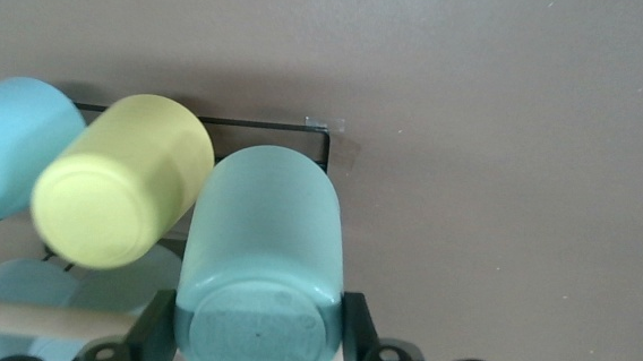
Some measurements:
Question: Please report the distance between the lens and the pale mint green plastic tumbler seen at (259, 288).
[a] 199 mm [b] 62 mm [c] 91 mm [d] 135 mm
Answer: [d]

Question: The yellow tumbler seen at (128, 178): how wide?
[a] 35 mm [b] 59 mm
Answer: [b]

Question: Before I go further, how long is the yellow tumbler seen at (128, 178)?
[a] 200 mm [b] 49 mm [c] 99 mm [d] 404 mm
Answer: [c]

